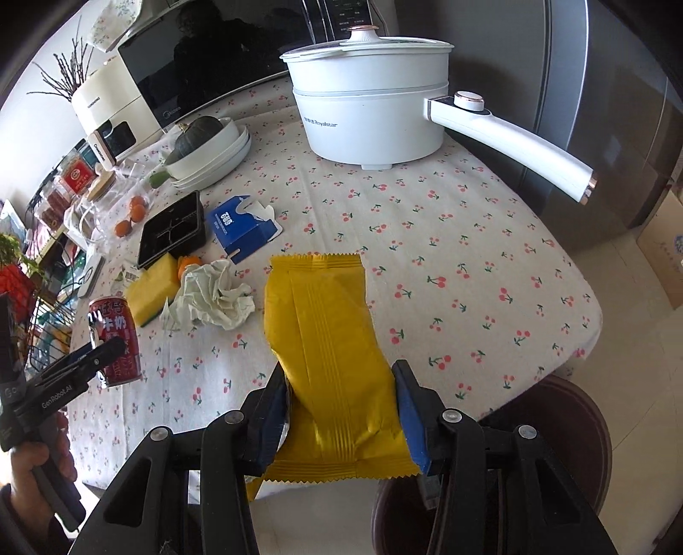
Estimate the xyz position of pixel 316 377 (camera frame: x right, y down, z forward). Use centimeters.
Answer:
(-1.0, 3.0, 9.9)

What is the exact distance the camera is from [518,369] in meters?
0.170

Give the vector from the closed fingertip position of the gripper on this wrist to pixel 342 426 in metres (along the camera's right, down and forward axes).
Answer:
(-0.001, 0.011, -0.038)

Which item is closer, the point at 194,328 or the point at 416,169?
the point at 194,328

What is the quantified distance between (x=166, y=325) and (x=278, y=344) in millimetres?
175

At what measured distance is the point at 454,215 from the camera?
260 mm

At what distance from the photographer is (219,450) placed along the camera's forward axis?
5.9 cm

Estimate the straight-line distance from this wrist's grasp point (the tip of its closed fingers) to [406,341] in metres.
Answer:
0.086

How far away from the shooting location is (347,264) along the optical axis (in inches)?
5.76

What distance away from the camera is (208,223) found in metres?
0.332

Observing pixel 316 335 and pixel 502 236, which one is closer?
pixel 316 335

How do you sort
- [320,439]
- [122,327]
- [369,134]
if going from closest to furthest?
[320,439]
[122,327]
[369,134]

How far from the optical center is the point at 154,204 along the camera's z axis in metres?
0.410

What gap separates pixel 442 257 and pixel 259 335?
0.607 ft

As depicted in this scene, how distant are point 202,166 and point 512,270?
45.3 cm

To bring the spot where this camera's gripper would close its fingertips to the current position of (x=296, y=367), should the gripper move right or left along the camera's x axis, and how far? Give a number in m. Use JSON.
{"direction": "left", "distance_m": 0.020}

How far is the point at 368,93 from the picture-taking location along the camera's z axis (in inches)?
8.75

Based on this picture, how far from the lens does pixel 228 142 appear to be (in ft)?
1.151

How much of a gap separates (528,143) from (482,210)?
101mm

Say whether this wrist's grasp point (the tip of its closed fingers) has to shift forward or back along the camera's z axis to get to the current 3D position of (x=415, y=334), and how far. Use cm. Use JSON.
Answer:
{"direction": "forward", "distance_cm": 7.3}

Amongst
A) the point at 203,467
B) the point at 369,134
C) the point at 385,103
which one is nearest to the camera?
the point at 203,467

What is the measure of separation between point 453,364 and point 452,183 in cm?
22.9

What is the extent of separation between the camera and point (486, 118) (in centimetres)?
19.5

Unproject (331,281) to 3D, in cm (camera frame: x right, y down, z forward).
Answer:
(-0.6, -0.9, 12.7)

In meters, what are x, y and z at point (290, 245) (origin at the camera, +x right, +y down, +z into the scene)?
(-0.057, -0.059, 0.275)

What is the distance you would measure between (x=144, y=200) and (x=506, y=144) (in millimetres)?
643

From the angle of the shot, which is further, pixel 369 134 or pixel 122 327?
pixel 369 134
